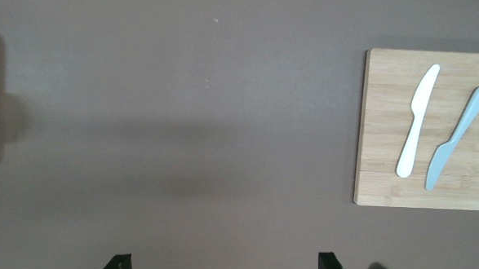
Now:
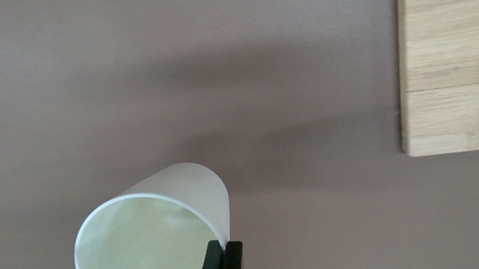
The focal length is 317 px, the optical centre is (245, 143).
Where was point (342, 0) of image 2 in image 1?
[335, 120]
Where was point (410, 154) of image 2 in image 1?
[357, 203]
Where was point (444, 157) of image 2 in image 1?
[373, 209]
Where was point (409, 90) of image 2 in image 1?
[360, 170]
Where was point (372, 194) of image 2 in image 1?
[334, 224]
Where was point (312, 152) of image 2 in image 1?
[306, 194]
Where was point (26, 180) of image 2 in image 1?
[119, 181]
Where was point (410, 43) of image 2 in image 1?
[363, 147]
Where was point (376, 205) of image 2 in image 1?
[335, 231]
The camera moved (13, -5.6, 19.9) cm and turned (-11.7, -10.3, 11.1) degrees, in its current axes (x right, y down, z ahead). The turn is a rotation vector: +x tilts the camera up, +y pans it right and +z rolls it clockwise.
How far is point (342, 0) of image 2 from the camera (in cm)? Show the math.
Match in image 1: (335, 120)
Lens distortion: small
Corrected for the turn = (335, 120) rotated by (11.7, 10.3, -11.1) degrees = (392, 24)
Disparity in x = 392 - 342 = 50 px
Pixels from centre = 392 - 245 = 147 px
Depth = (focal length * move right - pixels from centre * move ahead) / disparity = (317 * 13 - 147 * 19.9) / 50 = (4121 - 2925.3) / 50 = 1195.7 / 50 = 23.9 cm
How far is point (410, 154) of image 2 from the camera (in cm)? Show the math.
Match in image 1: (357, 203)
Lens distortion: small
Corrected for the turn = (357, 203) rotated by (11.7, 10.3, -11.1) degrees = (428, 110)
Disparity in y = 110 - 154 = -44 px
Pixels from centre = 110 - 143 = -33 px
Depth = (focal length * move down - pixels from centre * move ahead) / disparity = (317 * (-5.6) - (-33) * 19.9) / (-44) = (-1775.2 - (-656.7)) / (-44) = -1118.5 / (-44) = 25.4 cm
